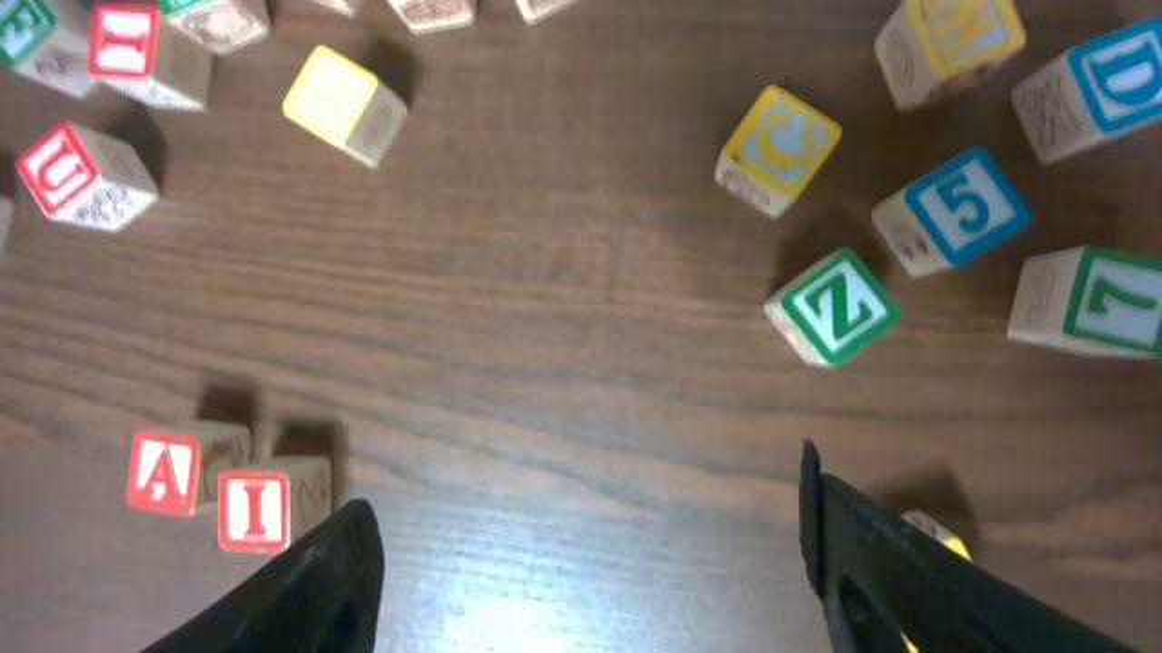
**For someone opposite the camera, to bring the green-edged block at (x=841, y=309) closer to the red-edged block at (x=122, y=33), should I say move it to your right or left?**
right

**In a copy of this image mirrored top-to-bottom, is the green-edged block at (x=841, y=309) to the left or right of the red-edged block at (x=122, y=33)?**
right

**Would the yellow block at (x=333, y=89) have to move rightward in the picture to reach its centre?**
yes

**If someone accidentally deleted half the image and the yellow block at (x=333, y=89) vanished, which half went, left or right?**
left

